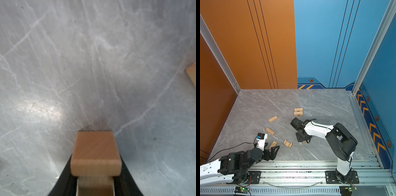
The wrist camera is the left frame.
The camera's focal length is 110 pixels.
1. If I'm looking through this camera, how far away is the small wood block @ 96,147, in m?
0.07 meters.
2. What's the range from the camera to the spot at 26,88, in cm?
8 centimeters.
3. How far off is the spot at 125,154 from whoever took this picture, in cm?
10 centimeters.
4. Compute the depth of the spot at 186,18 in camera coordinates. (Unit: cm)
7 centimeters.
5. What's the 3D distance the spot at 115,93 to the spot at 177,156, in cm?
8 centimeters.
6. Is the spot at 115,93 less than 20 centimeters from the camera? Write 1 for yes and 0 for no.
1
